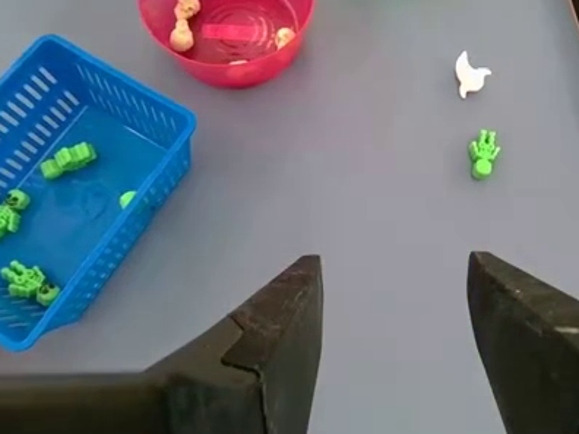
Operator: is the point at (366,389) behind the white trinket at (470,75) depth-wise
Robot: Nope.
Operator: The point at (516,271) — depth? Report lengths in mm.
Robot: ~89 mm.
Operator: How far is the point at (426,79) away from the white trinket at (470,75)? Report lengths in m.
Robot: ~0.032 m.
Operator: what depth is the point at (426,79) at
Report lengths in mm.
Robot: ~345 mm.
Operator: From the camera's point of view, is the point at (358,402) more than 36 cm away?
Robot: Nope.
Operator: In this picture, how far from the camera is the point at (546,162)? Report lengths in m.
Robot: ~0.323 m.
